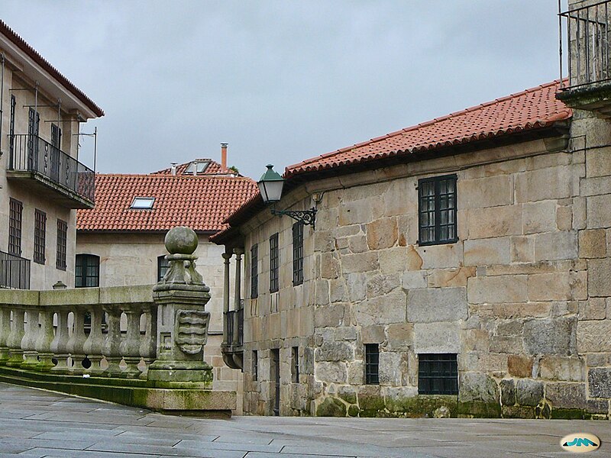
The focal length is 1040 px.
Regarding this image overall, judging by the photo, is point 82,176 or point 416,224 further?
point 82,176

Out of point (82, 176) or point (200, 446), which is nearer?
point (200, 446)

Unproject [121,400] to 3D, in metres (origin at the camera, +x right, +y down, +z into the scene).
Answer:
(-1.68, 1.57, 9.52)

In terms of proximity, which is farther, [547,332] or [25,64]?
[25,64]

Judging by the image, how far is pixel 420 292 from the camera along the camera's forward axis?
1628 cm

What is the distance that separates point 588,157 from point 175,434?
28.5 feet

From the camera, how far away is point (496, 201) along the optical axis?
15367 mm

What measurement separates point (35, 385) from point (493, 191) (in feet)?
25.3

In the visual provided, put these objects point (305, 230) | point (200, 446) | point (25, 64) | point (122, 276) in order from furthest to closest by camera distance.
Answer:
point (122, 276), point (25, 64), point (305, 230), point (200, 446)

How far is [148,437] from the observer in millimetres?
7223

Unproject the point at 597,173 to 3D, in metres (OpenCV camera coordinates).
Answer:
(3.97, -0.75, 14.14)

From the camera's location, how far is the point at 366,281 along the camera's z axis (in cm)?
1719

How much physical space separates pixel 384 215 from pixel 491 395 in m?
3.50

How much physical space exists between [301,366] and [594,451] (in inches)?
441

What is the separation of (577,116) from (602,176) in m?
0.93

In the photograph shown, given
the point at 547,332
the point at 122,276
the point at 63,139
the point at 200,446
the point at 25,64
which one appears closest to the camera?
the point at 200,446

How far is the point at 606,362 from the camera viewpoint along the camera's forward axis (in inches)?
545

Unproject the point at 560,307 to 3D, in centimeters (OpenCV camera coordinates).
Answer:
(354, 109, 1444)

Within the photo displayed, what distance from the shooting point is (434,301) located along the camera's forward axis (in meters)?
16.1

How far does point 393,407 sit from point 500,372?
209 cm

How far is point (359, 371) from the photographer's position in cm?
1727

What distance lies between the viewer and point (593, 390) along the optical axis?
550 inches

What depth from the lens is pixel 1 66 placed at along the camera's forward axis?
25.5 meters
